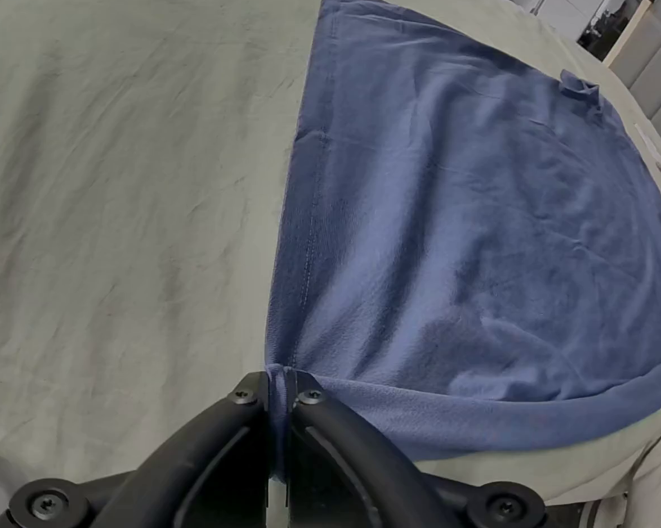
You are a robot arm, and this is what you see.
**At what distance from the camera does point (388,307) appear in centimeters? A rough figure will do.**
~16 centimetres.

**Does the camera see point (428,132) from a shorter distance than point (147,181)?**
No.

**What's the range from the camera to point (243,240) in centimeters? A rough figure will do.**
~15 centimetres.

**What's the distance to point (561,209) from the camera position in centimeters? A rough figure will do.**
~24 centimetres.

**Please determine how far apart point (561,209) and point (136,81) are. Use centimeters. A rough figure will do.**
~36 centimetres.

**Check whether the distance from the camera to point (179,225) exceeds 8.4 centimetres.**
Yes.

**Depth reading at point (136,81) in centimeters? A rough figure will do.**
~17 centimetres.

**I'm wondering how far point (428,132) is from point (243,240). Use centimeters. A rough figure will do.**
~16 centimetres.

